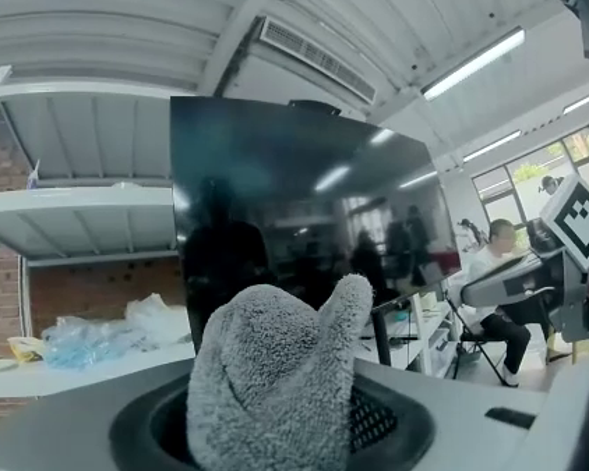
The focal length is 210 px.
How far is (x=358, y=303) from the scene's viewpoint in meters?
0.09

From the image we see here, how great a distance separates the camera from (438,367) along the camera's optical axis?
120.9cm

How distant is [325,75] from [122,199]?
5.072 ft

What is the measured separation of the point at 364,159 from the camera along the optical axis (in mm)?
743

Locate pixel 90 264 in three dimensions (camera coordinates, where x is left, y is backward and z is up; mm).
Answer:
(993, -755, -123)

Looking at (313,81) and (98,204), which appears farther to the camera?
(313,81)

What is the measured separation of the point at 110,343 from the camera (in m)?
0.35

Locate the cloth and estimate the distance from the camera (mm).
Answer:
(274, 415), 58 mm

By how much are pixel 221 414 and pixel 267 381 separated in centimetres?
2.1

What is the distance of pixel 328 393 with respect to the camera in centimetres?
6.4

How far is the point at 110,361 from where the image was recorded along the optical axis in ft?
1.01

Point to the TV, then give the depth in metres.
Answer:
[285, 206], 0.552 metres

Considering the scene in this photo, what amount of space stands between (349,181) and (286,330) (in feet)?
2.16

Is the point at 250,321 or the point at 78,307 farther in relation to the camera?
the point at 78,307

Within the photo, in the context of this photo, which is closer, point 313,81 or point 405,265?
point 405,265

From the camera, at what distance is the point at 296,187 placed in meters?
0.58

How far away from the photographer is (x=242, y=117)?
1.871ft

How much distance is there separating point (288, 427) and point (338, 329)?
4.1cm

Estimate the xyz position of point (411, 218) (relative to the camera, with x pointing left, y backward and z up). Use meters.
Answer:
(-0.446, -0.771, 0.071)
